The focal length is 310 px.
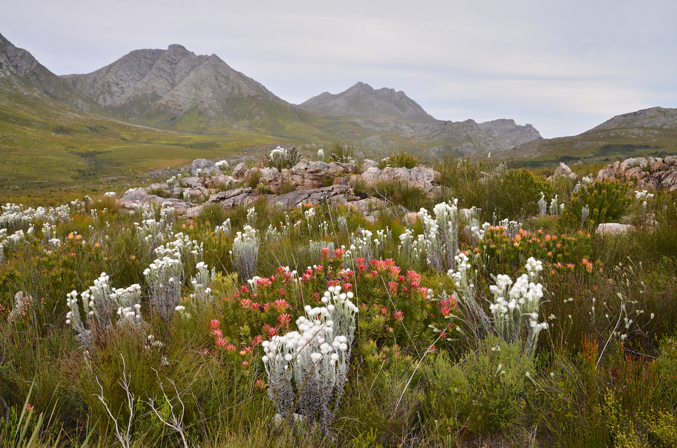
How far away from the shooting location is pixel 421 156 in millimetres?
14266

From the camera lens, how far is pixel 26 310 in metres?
3.21

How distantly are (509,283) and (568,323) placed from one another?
0.74 meters

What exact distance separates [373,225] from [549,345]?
4.03 m

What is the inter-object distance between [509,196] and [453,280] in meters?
5.21

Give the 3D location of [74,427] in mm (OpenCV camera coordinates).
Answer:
(-1804, 1395, 2107)

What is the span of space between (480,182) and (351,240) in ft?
16.4

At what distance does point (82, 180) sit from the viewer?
51844 mm

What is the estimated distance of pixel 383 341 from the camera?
280cm

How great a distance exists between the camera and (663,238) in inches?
165

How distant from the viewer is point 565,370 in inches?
84.7

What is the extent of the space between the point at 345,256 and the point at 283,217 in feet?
15.1

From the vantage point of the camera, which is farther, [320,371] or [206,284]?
[206,284]

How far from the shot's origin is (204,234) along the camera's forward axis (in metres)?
5.73

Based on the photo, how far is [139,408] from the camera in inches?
70.7

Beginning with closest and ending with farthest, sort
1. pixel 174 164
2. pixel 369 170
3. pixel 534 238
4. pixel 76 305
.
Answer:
1. pixel 76 305
2. pixel 534 238
3. pixel 369 170
4. pixel 174 164

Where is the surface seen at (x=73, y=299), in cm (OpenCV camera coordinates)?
(-268, 77, 312)

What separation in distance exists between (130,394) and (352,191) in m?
8.48

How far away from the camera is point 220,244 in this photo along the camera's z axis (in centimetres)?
547

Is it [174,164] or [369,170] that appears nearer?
[369,170]

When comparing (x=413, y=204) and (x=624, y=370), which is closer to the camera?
(x=624, y=370)

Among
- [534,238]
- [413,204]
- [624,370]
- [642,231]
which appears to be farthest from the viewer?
[413,204]

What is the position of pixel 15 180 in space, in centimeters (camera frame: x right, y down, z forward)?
(-4987, -666, 4753)
